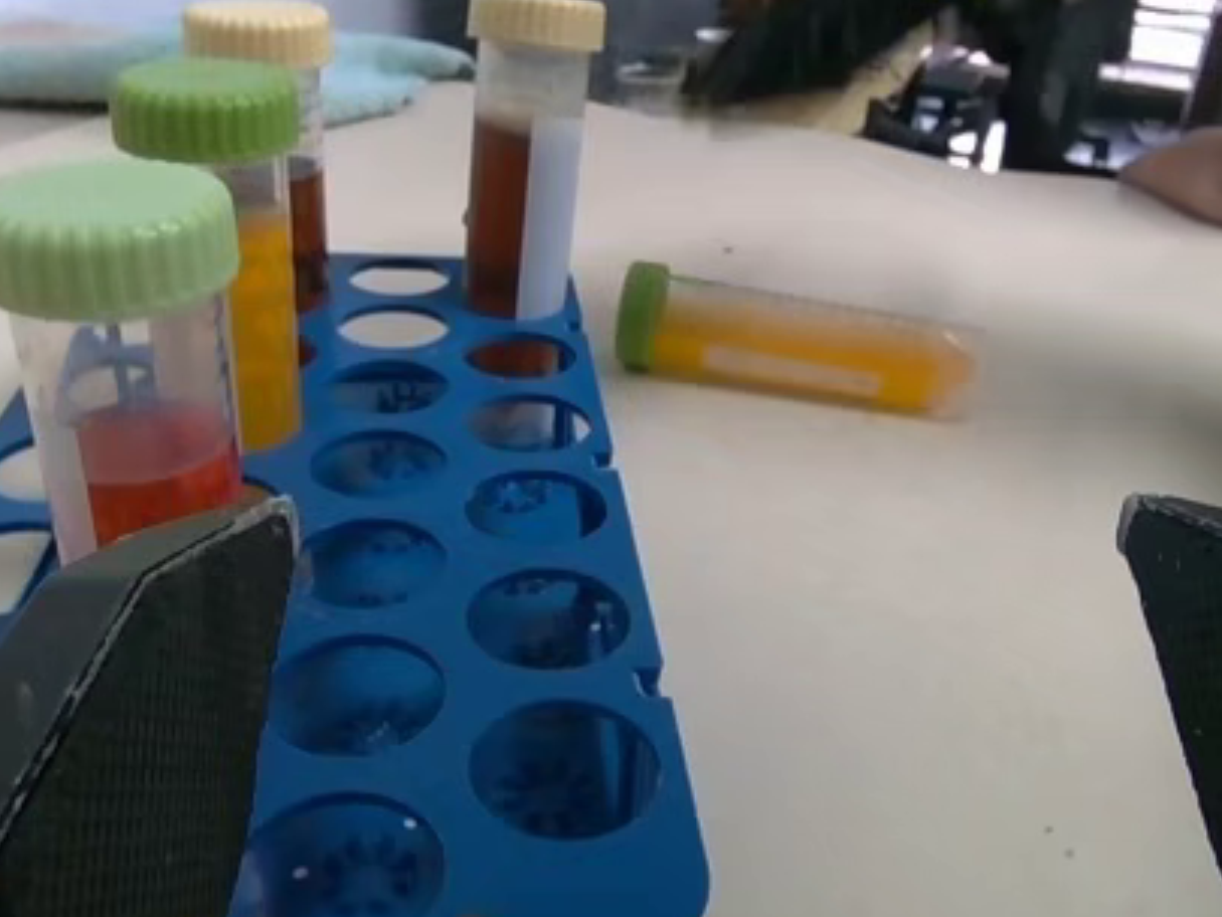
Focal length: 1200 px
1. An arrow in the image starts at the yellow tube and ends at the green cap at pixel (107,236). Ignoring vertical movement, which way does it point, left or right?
Left.
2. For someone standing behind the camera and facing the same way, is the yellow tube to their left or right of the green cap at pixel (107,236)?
Right.
